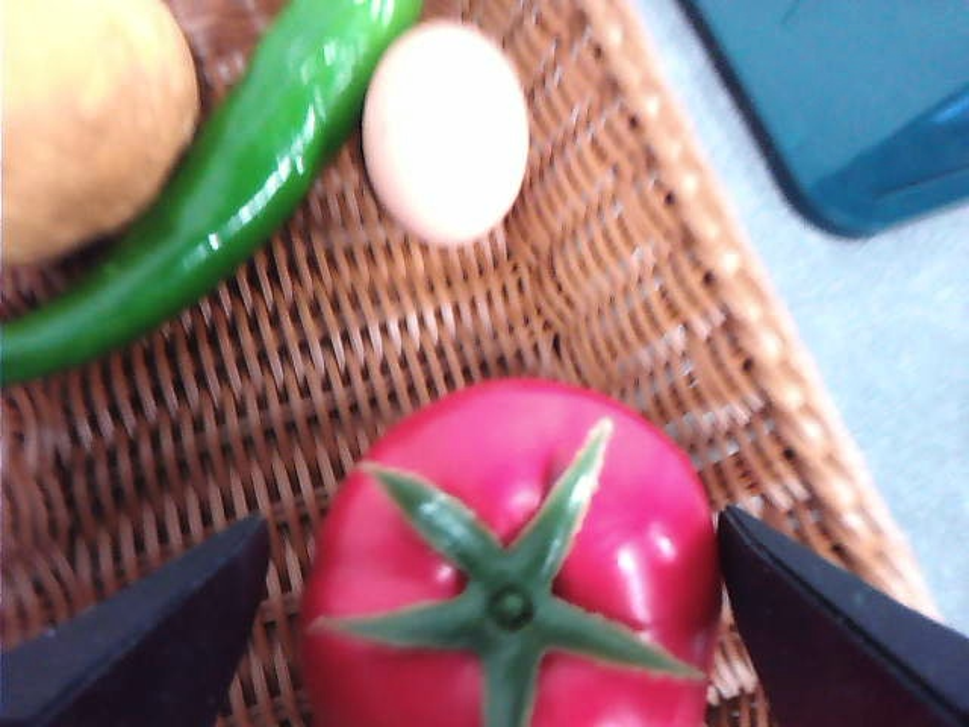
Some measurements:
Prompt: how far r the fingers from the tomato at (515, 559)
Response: 0.014 m

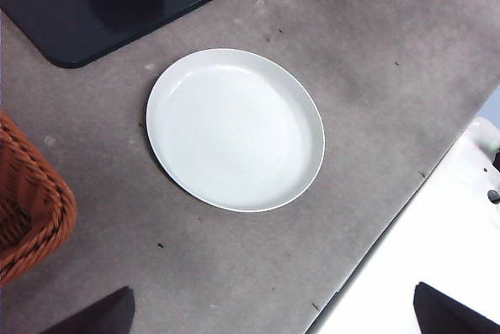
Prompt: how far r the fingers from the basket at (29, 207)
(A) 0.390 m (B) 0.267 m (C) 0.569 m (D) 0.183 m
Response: B

